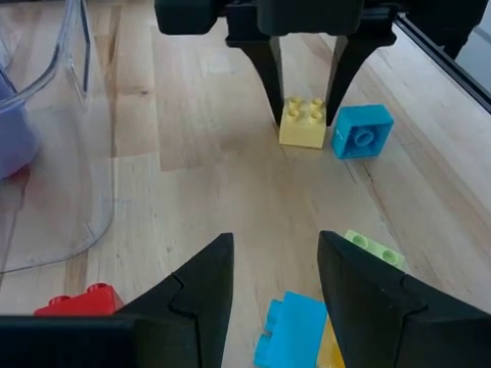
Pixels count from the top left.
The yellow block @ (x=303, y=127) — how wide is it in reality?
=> 0.030 m or so.
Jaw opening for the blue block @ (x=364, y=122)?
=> I'd put it at 0.038 m.
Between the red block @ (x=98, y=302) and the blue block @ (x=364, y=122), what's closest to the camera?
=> It looks like the red block is nearer.
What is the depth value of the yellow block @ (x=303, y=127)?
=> Estimated at 0.236 m.
